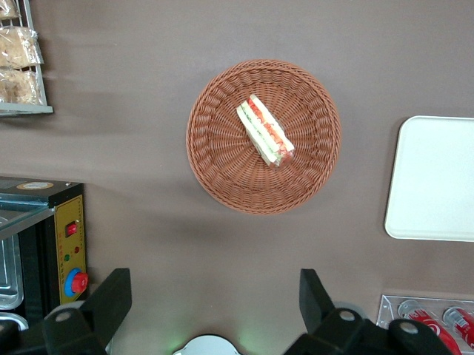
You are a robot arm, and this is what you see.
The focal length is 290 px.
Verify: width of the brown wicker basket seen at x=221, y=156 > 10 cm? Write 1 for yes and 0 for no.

1

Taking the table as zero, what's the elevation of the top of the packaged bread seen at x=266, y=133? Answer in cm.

Its top is 13.0 cm up.

